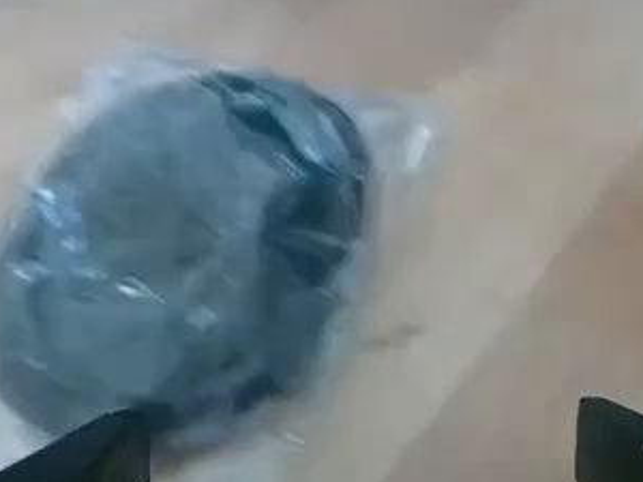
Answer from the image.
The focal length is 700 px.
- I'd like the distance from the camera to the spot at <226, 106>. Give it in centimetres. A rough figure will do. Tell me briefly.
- Estimated at 15 cm.
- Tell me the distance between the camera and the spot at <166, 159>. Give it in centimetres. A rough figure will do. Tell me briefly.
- That's 14 cm.
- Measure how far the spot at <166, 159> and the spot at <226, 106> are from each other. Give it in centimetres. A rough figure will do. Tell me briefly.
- Around 2 cm, point to point.
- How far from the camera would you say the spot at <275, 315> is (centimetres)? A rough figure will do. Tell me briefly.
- It's 13 cm away.
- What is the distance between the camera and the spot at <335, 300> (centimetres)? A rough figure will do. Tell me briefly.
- I'd say 14 cm.
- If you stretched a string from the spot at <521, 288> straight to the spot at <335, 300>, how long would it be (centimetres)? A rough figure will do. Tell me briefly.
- Looks like 4 cm.
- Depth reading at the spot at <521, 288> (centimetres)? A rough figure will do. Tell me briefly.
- That's 14 cm.
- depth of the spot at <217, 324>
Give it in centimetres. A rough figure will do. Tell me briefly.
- 13 cm, roughly.
